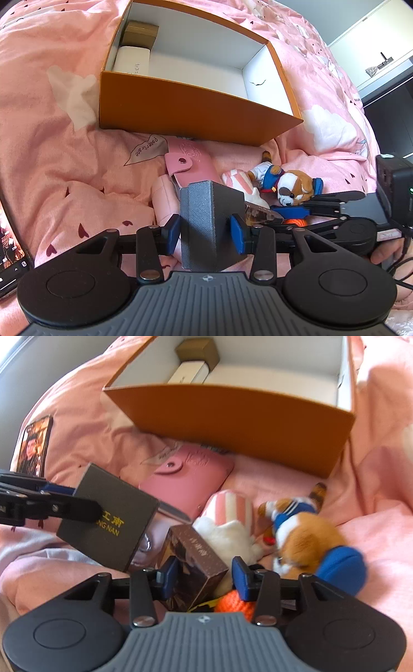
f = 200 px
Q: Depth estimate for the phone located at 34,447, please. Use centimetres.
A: Approximately 24.8 cm.
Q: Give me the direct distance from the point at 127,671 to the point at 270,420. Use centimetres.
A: Approximately 19.5 cm.
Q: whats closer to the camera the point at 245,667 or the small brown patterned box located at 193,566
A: The point at 245,667.
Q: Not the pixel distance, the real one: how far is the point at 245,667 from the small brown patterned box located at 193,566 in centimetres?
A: Approximately 9.2 cm.
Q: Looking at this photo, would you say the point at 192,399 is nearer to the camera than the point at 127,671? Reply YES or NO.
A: NO.
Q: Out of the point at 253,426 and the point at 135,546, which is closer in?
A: The point at 135,546.
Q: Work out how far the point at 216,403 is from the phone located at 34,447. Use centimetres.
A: Approximately 30.4 cm.
